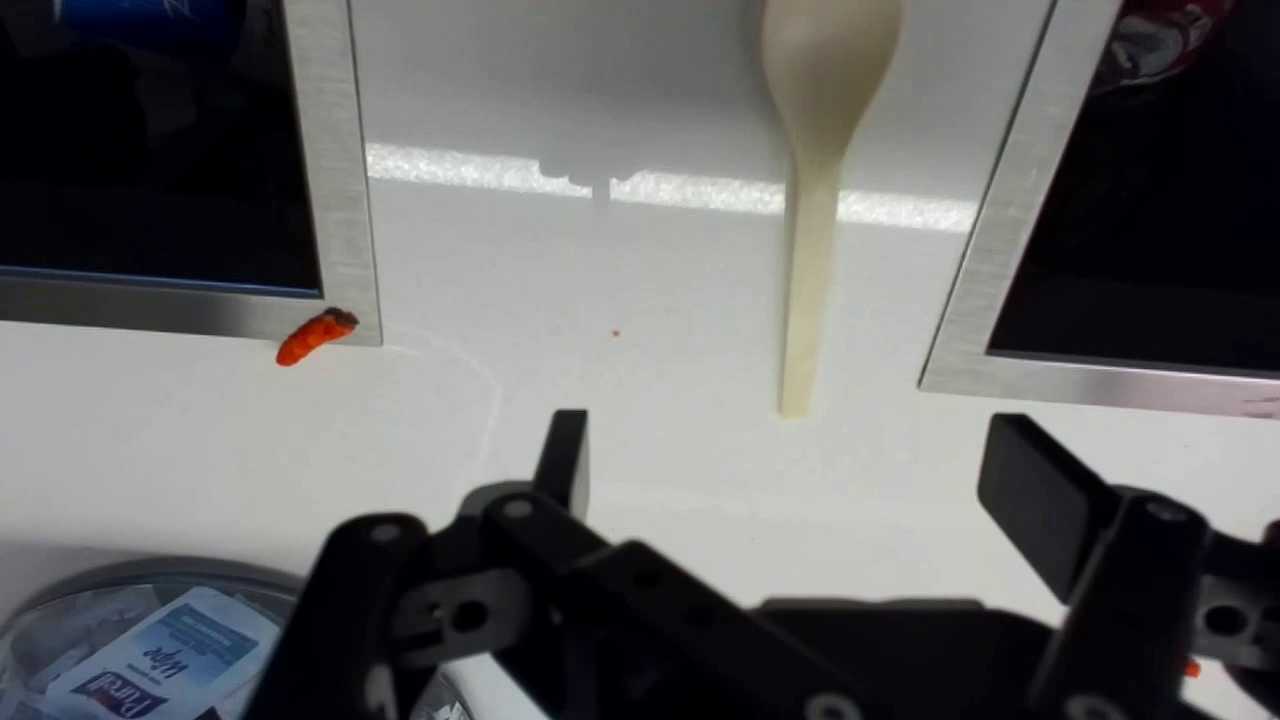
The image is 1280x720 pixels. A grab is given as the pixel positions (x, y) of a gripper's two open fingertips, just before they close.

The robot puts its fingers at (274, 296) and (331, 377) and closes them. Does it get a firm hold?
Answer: Yes

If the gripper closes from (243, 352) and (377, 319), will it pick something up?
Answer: No

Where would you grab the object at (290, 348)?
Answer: [[285, 299], [332, 371]]

